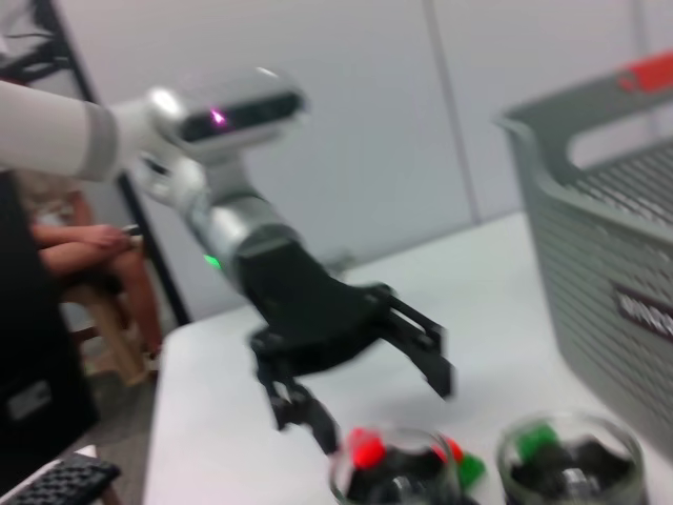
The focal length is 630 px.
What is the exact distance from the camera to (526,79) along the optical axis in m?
0.780

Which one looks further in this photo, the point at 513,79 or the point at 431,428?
the point at 513,79

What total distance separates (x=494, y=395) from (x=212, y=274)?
43.4 centimetres

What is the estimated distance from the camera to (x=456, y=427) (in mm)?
472

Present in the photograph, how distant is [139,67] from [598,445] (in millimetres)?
603

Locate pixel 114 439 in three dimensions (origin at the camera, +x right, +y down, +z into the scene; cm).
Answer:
(-73.1, 58.9, 205.4)

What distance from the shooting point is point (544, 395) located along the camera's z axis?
478 millimetres

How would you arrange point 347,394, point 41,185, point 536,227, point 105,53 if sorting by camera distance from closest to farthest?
point 536,227 < point 347,394 < point 105,53 < point 41,185

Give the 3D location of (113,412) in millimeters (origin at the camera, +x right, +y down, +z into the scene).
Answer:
(-792, 545, 2214)

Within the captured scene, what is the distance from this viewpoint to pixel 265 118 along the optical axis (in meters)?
0.457

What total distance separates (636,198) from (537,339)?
14.0 centimetres

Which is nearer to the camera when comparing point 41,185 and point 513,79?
point 513,79

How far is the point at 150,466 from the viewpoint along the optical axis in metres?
0.535

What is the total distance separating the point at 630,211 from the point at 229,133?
326 millimetres

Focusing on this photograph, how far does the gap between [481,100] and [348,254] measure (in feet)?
0.821

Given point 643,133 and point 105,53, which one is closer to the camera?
point 105,53

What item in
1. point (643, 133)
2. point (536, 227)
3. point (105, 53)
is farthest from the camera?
point (643, 133)

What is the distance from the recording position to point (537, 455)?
384 millimetres

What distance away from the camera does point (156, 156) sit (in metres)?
0.504

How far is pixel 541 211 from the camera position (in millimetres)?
432

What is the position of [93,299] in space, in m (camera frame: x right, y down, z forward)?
(-0.839, 0.149, 2.158)

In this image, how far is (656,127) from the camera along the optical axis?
81.1cm

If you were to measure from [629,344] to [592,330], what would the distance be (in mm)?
41
